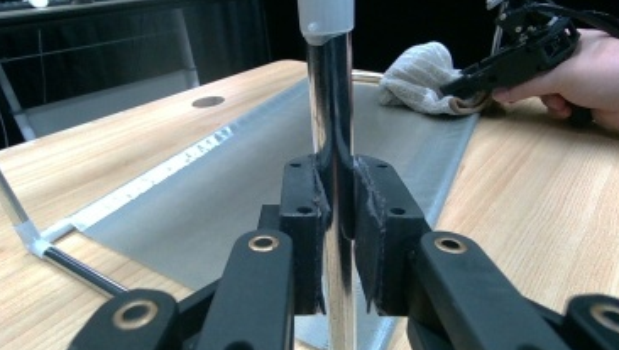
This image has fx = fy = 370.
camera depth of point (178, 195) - 0.34 meters
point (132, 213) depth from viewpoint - 0.31 meters
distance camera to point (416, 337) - 0.07 meters
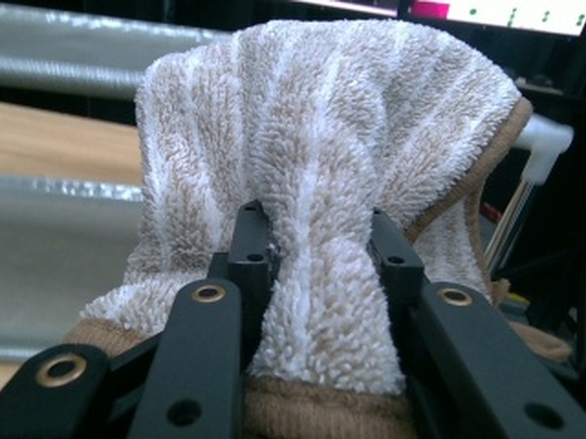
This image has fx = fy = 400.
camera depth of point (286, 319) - 0.08 meters
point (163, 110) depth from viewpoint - 0.11 meters
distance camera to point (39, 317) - 0.29 meters
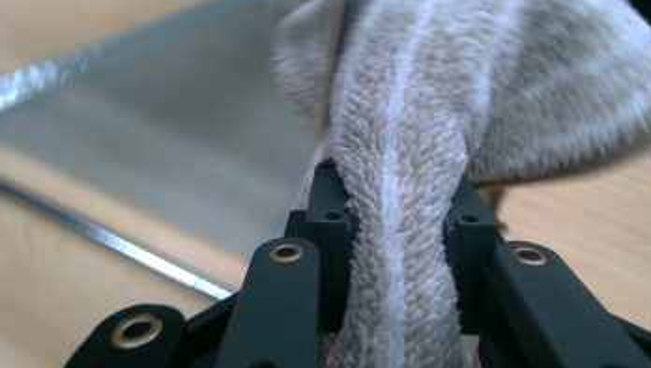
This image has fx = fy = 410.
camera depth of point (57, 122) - 0.29 meters
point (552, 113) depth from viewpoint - 0.10 meters
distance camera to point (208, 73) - 0.37 meters
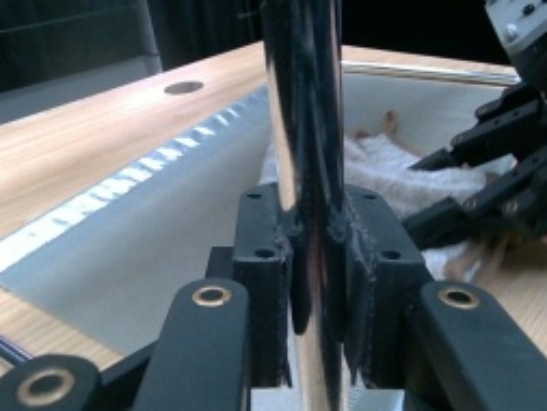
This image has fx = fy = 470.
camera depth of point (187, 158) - 0.40 meters
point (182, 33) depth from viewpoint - 2.20 meters
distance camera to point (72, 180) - 0.39 meters
